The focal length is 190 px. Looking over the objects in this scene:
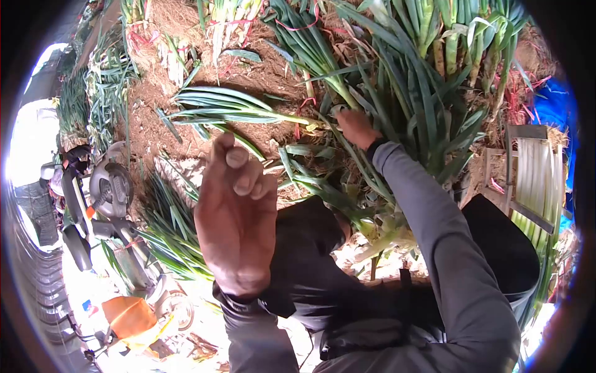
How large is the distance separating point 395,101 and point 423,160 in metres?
0.182

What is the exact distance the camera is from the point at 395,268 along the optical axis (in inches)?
25.99

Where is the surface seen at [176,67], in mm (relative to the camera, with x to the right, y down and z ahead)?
(-549, -571, 600)

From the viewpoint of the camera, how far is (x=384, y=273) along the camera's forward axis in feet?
2.255

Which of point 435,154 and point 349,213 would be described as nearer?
point 435,154

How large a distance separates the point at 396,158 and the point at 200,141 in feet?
2.440

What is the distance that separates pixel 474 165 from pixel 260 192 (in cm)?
78.7

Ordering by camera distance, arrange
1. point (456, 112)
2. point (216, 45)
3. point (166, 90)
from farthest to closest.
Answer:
1. point (166, 90)
2. point (216, 45)
3. point (456, 112)

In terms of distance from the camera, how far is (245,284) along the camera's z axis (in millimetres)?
183

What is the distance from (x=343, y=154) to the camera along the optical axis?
572 millimetres

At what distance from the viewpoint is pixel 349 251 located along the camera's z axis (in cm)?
66.5

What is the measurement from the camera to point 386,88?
457 millimetres

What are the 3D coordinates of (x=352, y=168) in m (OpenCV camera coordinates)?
(0.169, -0.073, 0.563)

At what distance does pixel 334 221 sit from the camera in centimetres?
53.3

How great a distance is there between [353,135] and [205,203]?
1.241 feet

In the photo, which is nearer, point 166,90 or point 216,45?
point 216,45

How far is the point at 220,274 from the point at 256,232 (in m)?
0.057

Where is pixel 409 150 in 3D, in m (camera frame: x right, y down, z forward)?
(0.301, -0.112, 0.437)

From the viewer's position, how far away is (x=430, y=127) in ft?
1.266

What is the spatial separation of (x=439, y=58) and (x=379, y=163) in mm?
434

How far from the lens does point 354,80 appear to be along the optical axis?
1.700ft

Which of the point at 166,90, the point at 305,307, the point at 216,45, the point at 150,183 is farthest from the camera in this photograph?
the point at 150,183

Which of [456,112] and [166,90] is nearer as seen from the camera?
[456,112]
